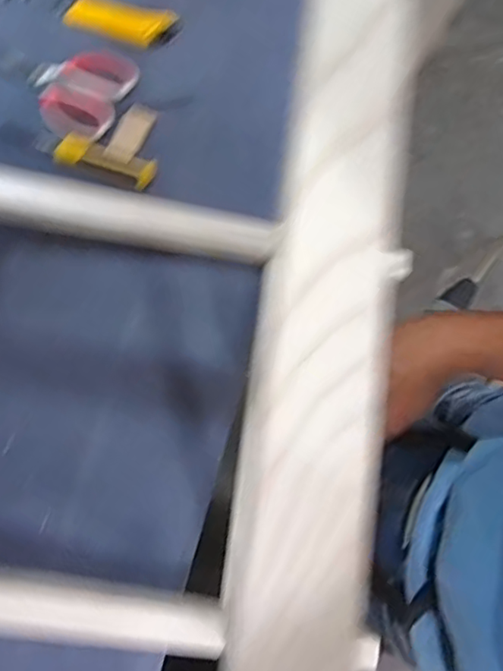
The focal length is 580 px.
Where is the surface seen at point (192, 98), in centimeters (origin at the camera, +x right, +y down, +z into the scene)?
(-7.5, -30.1, 70.2)

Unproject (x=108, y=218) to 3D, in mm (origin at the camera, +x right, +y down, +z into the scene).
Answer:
(-157, -128, 606)

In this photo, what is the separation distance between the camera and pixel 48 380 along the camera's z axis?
2.018ft

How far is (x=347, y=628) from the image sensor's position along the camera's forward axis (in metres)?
0.155

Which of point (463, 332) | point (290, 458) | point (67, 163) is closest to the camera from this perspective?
point (290, 458)

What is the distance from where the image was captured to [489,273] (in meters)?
1.461

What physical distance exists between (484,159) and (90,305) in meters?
1.207

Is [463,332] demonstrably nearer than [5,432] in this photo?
Yes

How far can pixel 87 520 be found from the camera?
60.4 centimetres

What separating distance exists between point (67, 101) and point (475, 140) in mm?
1141

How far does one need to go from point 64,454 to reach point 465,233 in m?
1.176

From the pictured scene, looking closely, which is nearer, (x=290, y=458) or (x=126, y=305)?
(x=290, y=458)

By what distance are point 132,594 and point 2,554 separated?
0.442 feet

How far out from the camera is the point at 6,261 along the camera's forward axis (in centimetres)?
60.1

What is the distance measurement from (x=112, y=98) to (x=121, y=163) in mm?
94

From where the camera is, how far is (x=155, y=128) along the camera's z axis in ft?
2.278

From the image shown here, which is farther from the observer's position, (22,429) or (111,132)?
(111,132)

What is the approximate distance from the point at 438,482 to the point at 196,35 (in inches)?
22.92

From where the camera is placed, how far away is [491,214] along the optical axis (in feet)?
4.805

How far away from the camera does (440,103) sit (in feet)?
4.789

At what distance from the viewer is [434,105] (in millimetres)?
1456

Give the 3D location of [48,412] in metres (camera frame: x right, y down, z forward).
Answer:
(-0.221, 0.083, 0.613)

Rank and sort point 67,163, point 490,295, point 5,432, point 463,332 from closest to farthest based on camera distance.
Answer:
point 463,332, point 5,432, point 67,163, point 490,295
